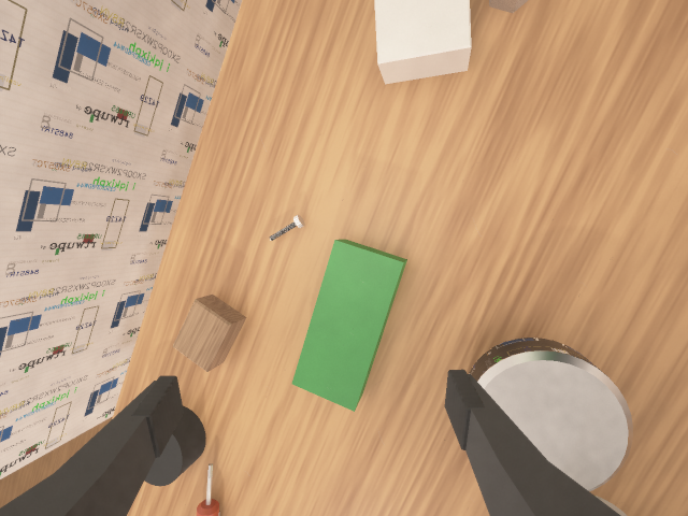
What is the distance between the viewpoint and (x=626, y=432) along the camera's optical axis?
193mm

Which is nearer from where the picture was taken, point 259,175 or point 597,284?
point 597,284

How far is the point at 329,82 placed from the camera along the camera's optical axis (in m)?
0.256

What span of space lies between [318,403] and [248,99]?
0.234 meters

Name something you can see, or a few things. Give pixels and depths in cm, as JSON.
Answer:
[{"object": "bolt", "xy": [296, 223], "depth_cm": 25.9}, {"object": "can", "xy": [560, 405], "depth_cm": 20.0}, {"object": "cap", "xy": [178, 450], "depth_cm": 27.4}, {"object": "block", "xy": [348, 321], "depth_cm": 23.6}, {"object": "screwdriver", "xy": [209, 503], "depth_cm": 29.3}]

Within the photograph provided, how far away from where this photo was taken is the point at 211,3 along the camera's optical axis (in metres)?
0.669

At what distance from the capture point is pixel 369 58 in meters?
0.247

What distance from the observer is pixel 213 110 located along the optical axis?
0.919 feet

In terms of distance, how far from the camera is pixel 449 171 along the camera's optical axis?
239 millimetres

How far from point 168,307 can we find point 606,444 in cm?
31.2

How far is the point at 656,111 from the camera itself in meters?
0.209

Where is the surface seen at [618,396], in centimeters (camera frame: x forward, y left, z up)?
(19.4, -14.6, -7.3)

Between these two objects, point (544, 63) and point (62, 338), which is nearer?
point (544, 63)

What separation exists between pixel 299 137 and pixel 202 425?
0.244 m

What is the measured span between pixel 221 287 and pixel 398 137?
6.89 inches

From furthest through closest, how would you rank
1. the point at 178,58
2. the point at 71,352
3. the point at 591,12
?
the point at 71,352 → the point at 178,58 → the point at 591,12

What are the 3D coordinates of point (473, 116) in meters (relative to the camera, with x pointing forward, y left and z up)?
(0.233, -0.083, 0.090)

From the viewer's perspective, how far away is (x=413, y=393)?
0.256 meters
